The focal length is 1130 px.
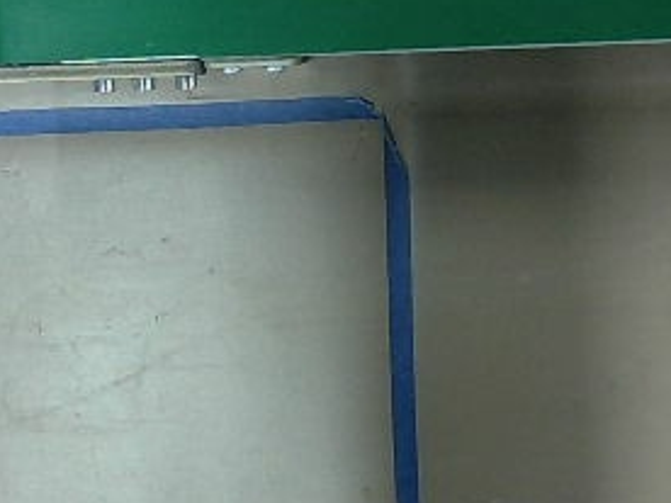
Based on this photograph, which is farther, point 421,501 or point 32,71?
point 421,501

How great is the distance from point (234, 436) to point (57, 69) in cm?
17.7

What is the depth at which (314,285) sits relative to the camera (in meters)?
0.467

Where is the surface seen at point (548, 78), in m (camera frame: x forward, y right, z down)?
(0.456, 0.086, -0.070)

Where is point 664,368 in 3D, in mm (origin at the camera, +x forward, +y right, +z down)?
(477, 138, 49)

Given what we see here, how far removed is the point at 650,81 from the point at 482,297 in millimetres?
111

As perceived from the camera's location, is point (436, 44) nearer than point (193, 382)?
Yes

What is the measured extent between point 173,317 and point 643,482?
210 mm

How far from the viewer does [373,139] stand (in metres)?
0.458

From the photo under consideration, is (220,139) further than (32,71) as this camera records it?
Yes

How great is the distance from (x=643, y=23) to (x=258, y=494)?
0.247 meters

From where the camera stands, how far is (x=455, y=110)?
45.7 cm

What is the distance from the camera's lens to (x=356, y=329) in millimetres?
471

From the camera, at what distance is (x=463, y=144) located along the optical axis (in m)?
0.459

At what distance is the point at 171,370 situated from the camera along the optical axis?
47.1 cm

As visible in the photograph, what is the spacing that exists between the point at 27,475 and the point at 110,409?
46 millimetres

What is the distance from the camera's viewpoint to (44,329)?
18.39 inches

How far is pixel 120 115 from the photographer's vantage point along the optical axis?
45.4 centimetres

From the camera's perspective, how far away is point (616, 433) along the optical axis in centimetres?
48.1

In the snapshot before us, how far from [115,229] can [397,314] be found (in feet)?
0.399

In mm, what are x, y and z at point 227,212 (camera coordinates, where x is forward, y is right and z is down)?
(461, -44, -16)
